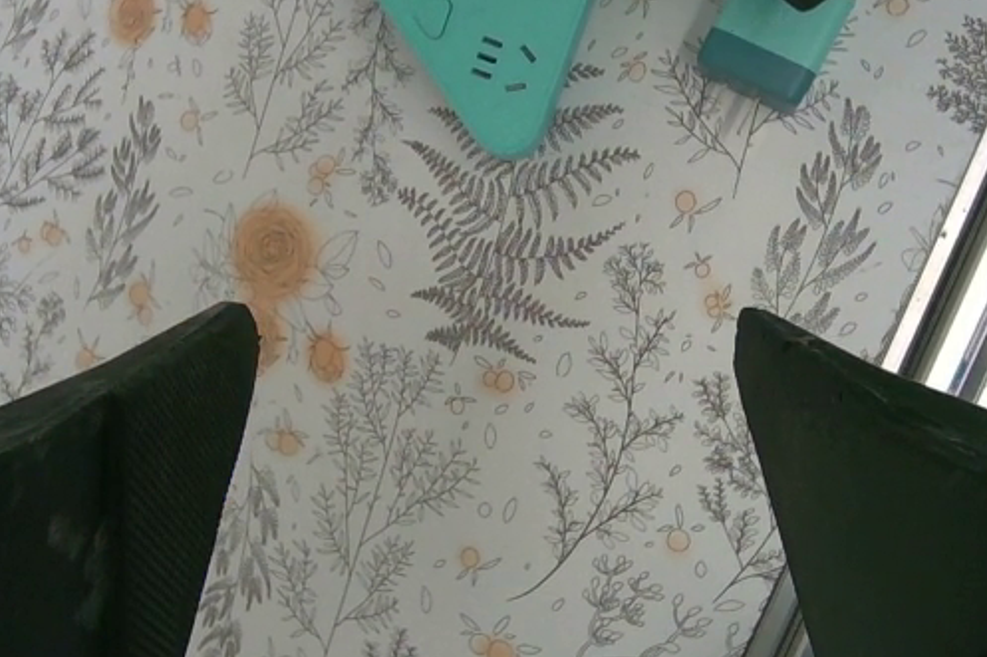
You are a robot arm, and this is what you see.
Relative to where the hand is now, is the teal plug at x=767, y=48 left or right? right
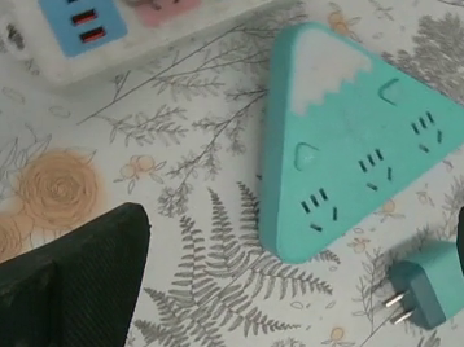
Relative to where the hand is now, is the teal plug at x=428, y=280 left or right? right
